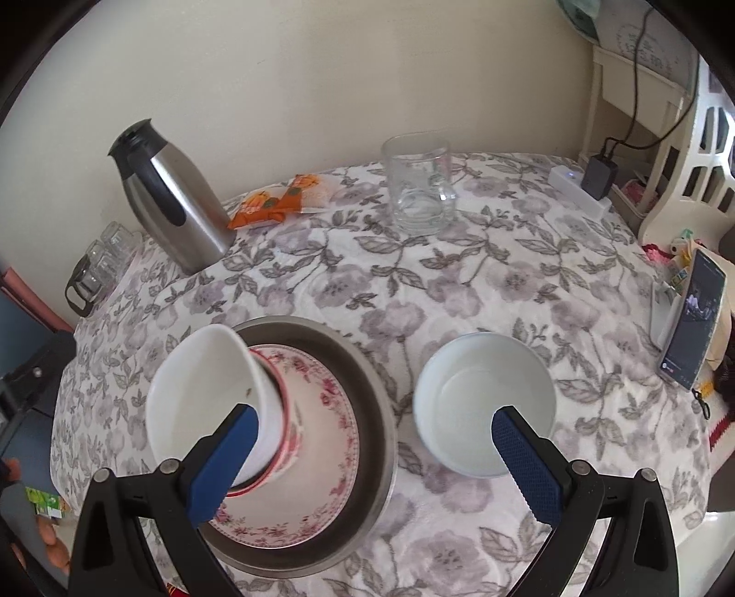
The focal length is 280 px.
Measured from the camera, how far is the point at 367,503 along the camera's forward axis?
6.59 inches

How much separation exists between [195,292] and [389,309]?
30.0 cm

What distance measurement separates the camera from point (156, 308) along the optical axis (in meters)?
0.389

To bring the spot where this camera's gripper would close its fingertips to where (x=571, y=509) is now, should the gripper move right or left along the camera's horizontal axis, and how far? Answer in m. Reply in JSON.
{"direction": "right", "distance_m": 0.049}

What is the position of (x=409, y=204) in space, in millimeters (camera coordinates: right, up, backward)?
(45, 145, -319)

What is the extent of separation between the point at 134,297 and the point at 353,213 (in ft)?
1.577

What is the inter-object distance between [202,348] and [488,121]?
0.591 m

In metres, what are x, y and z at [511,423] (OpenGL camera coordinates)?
(0.050, -0.036, -0.089)

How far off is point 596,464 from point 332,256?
0.392 metres

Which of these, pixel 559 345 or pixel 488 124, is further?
pixel 488 124

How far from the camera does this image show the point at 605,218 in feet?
1.054

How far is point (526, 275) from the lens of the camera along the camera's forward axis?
28.9cm

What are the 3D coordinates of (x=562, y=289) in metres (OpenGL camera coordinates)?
(0.219, 0.040, -0.271)

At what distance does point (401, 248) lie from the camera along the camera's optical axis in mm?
338

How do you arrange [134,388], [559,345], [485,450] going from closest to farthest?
[485,450]
[559,345]
[134,388]

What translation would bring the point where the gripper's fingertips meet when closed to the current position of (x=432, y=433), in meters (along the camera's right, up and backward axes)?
(0.046, -0.050, -0.079)

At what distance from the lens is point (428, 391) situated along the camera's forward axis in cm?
21.7

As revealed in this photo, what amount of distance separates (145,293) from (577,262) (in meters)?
0.727

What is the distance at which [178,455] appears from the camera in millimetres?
155

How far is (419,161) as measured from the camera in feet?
0.859

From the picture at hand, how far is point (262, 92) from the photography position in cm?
35.0

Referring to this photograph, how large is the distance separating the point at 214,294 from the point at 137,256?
381 mm

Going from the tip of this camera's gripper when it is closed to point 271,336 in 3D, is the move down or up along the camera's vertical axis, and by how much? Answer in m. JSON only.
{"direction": "up", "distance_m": 0.025}

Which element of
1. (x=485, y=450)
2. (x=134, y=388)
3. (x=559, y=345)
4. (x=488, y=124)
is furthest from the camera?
(x=488, y=124)

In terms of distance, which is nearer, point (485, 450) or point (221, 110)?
point (485, 450)

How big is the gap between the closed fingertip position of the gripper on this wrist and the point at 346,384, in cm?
9.0
